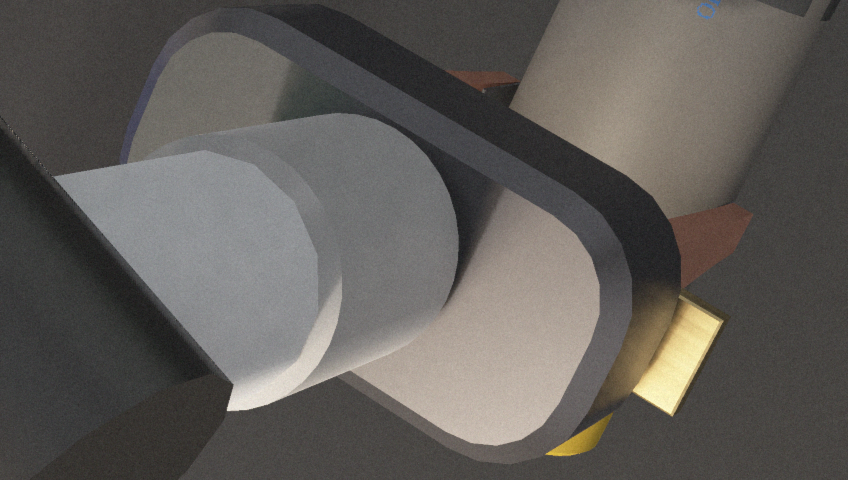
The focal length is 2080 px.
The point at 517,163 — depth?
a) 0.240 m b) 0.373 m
b)

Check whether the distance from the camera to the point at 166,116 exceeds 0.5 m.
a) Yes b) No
b)

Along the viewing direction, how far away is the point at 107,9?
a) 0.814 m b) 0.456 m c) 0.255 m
a)

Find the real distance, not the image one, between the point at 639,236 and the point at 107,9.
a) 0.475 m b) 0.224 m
a)

